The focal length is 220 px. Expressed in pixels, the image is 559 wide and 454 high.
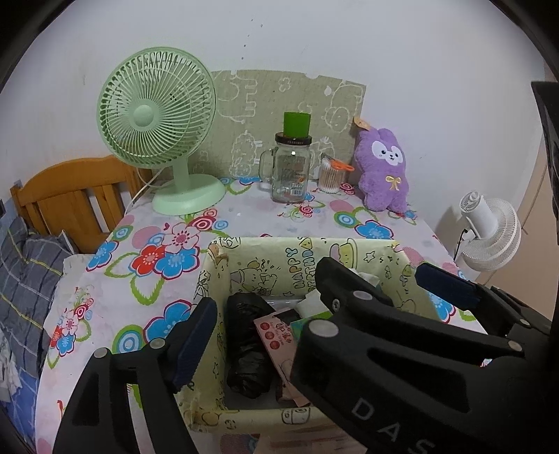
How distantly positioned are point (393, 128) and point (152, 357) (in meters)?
0.66

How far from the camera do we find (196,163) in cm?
51.9

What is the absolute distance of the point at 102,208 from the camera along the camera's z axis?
527mm

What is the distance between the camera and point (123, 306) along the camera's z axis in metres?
0.23

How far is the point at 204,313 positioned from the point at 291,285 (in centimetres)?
14.4

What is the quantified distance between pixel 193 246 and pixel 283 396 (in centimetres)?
26.6

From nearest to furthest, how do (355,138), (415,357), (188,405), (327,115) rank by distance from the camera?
(415,357) → (188,405) → (327,115) → (355,138)

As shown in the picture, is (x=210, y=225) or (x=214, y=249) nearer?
(x=214, y=249)

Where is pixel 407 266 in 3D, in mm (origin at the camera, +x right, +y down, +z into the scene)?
(125, 23, 188)

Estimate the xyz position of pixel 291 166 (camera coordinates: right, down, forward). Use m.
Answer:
(0.019, -0.150, 0.399)

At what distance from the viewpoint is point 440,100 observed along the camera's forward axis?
39.6cm

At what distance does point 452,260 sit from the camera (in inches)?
13.70

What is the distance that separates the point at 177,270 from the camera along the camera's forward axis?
11.41 inches

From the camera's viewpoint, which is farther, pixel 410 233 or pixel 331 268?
pixel 410 233

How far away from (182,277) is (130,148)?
0.763ft

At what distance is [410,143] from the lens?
0.50m

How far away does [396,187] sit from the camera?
435 mm
